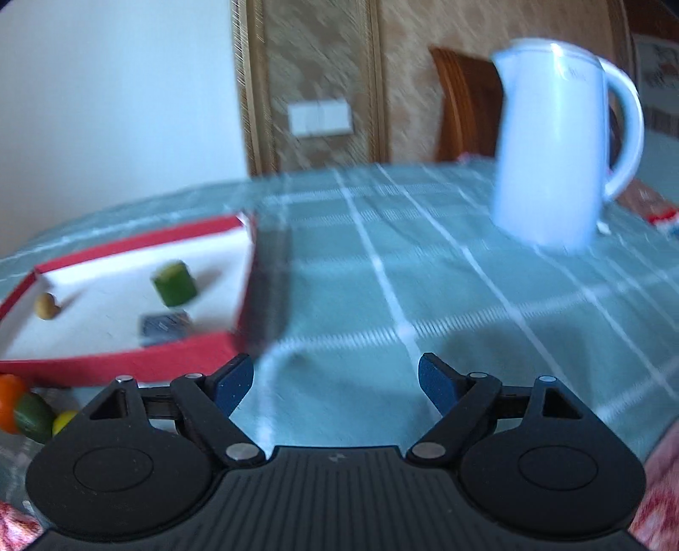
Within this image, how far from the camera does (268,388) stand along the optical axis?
0.172 metres

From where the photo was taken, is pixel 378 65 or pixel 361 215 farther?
pixel 378 65

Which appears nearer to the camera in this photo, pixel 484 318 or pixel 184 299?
pixel 484 318

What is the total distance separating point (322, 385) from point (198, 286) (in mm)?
156

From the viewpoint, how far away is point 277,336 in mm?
210

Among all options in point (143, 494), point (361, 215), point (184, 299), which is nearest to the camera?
point (143, 494)

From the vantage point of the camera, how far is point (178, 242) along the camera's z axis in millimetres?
307

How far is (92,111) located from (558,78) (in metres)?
1.017

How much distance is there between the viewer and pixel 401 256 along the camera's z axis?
0.956 ft

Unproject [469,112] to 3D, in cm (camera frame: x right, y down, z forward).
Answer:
(43.3, -55.2, 85.9)

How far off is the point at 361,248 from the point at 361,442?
20.3 centimetres

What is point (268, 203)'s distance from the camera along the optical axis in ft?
1.473

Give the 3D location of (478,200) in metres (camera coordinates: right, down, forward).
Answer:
(0.207, -0.119, 0.420)

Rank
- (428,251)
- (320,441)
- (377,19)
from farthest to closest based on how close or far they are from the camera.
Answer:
(377,19)
(428,251)
(320,441)

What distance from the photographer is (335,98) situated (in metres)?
0.774

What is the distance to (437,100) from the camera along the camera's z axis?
933 millimetres

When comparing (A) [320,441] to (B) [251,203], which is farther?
(B) [251,203]

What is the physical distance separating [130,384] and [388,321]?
168 millimetres

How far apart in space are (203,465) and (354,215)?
14.13 inches

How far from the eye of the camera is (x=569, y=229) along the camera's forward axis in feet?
0.891

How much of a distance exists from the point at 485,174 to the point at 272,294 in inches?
20.10

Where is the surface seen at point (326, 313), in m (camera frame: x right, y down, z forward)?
(-0.007, 0.023, 0.227)

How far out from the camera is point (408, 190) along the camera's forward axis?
1.528ft
